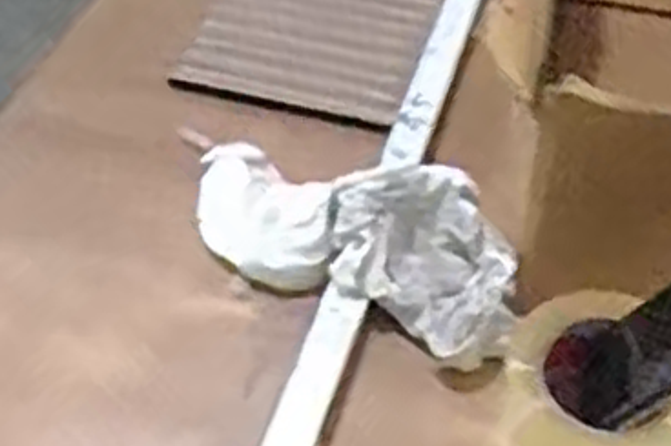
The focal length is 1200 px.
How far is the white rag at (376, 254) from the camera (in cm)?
74.8
